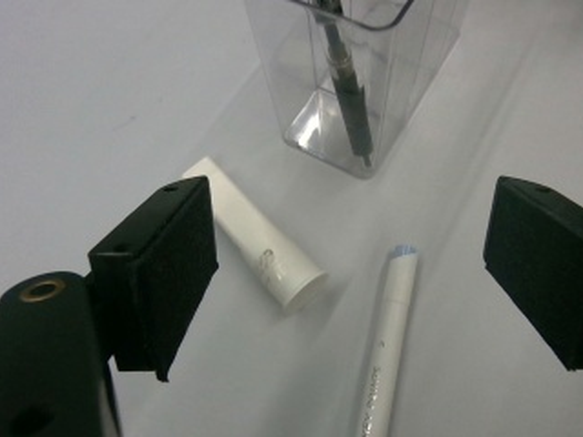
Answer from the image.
The point at [299, 270] has a depth from the camera of 176 millimetres.
Of the pair the point at [79, 304] and the point at [379, 204], the one farther out is the point at [379, 204].
The camera's distance to the point at [327, 259] comes out to 201 millimetres.
Looking through the camera, the point at [356, 246] is about 202 millimetres away.
Between the point at [379, 204] and the point at [434, 288], the distance is 52 millimetres.
The depth of the point at [434, 288] is 187 millimetres.
A straight line from the point at [505, 153] to the point at [79, 304] would be 213 millimetres long.
Along the camera's viewing axis, the point at [505, 153] is 208 millimetres out.
